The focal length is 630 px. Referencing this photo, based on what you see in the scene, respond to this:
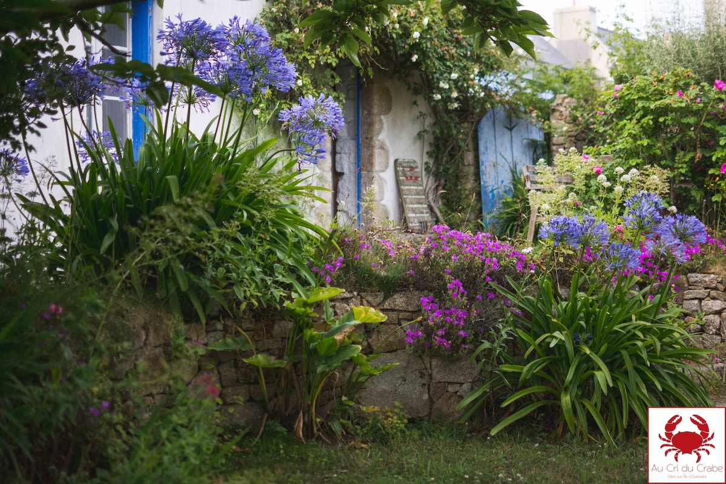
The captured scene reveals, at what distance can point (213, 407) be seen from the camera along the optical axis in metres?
2.40

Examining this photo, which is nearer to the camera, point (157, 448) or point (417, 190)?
point (157, 448)

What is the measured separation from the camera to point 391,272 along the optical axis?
4105mm

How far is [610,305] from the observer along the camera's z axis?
393 centimetres

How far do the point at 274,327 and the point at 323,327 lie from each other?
28cm

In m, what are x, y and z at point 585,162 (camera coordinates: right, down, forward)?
(2.45, -0.88, 6.96)

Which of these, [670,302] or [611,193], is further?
[611,193]

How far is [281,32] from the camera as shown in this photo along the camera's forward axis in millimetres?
6512

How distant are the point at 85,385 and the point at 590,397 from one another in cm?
288

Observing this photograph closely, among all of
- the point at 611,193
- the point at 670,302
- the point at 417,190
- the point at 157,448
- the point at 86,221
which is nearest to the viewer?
the point at 157,448

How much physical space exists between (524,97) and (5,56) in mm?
7550

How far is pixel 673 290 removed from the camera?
4.86 meters

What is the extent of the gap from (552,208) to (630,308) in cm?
131

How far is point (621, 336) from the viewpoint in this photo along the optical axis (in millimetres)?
3723

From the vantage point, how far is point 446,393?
3.96m

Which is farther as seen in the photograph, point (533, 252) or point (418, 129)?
point (418, 129)

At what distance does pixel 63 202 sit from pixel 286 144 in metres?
2.38

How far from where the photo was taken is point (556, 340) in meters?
3.67

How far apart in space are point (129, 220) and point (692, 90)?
609 cm

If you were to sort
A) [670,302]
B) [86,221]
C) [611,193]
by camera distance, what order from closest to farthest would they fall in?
[86,221] → [670,302] → [611,193]

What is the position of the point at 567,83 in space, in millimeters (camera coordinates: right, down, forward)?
(3008, -2333, 9289)

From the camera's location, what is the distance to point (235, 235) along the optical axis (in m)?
3.02

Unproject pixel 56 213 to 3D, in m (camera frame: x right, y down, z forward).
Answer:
(-1.54, -0.14, 3.17)
